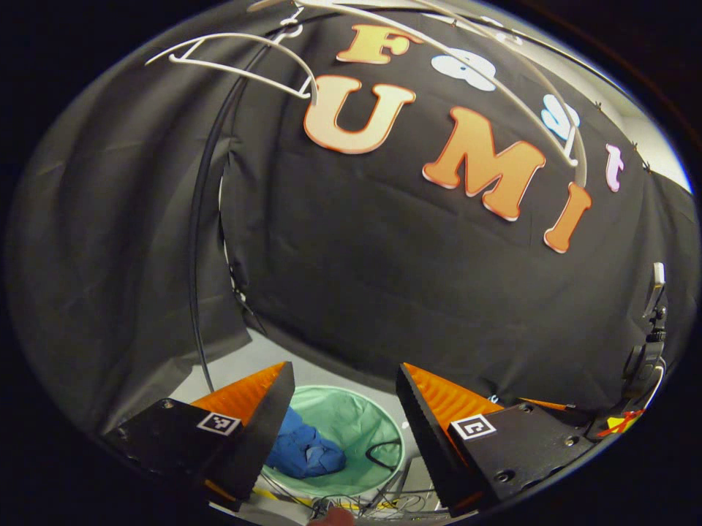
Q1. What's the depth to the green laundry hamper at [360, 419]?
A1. about 55.5 cm

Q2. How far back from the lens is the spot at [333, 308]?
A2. about 89.8 cm

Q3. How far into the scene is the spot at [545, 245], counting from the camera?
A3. about 60.5 cm

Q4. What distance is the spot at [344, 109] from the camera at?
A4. about 60.5 cm

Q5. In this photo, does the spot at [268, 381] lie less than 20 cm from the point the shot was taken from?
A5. yes

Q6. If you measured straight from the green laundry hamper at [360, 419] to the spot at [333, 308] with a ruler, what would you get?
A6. about 48.6 cm

